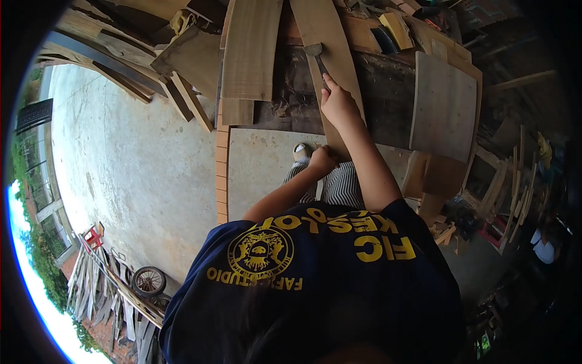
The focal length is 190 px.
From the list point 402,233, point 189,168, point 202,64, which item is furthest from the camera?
point 189,168

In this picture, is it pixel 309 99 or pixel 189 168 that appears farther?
pixel 189 168

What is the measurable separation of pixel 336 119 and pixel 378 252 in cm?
25.6

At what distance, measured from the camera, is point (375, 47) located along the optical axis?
1.339ft

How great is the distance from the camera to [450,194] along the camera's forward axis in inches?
18.91

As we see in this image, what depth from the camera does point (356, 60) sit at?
44.2cm

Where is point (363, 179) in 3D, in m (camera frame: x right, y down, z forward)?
(0.138, -0.006, 0.345)

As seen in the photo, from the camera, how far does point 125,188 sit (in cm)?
163.2

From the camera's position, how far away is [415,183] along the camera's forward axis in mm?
531

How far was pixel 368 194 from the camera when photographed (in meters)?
0.341

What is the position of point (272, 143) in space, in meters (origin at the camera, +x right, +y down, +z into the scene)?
(-0.146, -0.287, 1.326)

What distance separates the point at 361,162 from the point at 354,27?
0.431 meters

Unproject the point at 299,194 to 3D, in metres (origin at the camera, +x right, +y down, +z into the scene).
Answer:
(0.016, 0.029, 0.443)

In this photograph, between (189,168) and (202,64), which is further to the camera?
(189,168)

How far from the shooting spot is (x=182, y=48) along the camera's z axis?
529 millimetres

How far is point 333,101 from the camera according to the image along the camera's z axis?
35.6cm

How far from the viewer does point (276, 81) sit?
1.618 ft

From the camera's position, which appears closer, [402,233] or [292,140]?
[402,233]

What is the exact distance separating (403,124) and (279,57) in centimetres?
43.5

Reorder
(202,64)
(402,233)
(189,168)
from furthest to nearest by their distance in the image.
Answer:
1. (189,168)
2. (202,64)
3. (402,233)

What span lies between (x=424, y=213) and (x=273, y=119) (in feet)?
2.042

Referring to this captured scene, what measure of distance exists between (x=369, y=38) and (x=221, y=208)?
2.528 feet

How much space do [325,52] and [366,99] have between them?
184 millimetres
